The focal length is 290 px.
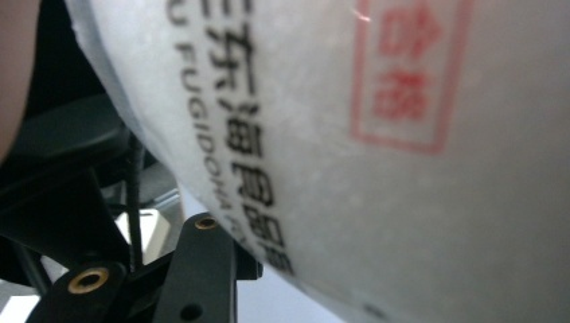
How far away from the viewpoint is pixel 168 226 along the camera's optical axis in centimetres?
115.0

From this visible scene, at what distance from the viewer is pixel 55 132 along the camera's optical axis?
0.229 metres

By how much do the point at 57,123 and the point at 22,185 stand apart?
0.055m

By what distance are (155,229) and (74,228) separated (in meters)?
0.880

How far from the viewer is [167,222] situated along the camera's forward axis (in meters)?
1.149

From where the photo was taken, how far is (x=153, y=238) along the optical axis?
1.054m

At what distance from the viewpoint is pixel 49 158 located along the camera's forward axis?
0.210 m

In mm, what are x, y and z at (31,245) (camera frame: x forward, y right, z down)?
(264, -230, 77)

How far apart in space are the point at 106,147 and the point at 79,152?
0.018 metres

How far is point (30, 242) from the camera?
10.25 inches

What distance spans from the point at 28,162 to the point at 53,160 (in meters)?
0.017

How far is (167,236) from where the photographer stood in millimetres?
1129

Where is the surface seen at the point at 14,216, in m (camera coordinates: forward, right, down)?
(0.236, -0.219, 0.044)

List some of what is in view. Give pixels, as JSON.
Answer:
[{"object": "red stamp", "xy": [397, 96]}]

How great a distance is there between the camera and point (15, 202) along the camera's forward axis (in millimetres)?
221
